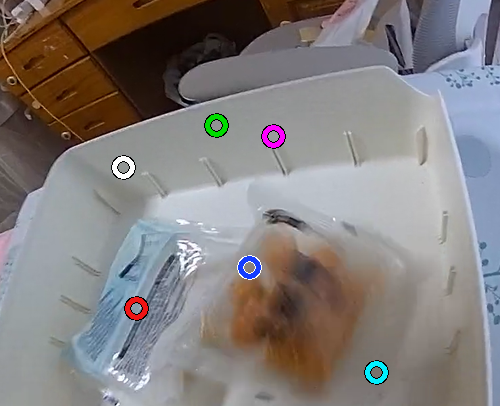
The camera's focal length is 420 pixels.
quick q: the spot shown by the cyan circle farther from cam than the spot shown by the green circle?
No
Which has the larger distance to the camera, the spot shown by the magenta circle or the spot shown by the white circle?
The spot shown by the white circle
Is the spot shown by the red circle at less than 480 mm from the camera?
Yes
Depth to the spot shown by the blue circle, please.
261 mm
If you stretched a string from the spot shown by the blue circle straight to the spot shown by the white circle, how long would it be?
173 mm
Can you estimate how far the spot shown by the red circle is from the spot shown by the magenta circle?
163 mm
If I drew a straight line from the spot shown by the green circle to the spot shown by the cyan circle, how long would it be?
210 mm
